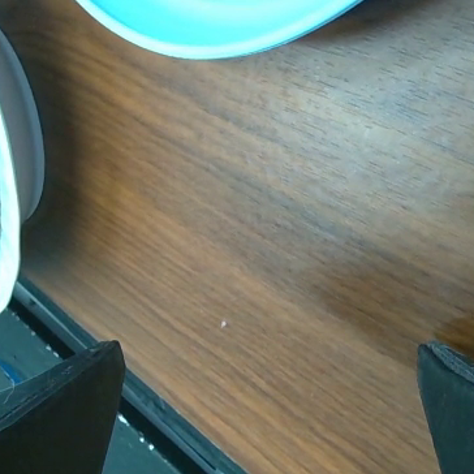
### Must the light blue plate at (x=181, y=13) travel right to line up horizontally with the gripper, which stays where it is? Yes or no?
yes

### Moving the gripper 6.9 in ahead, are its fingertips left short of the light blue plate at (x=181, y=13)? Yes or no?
no

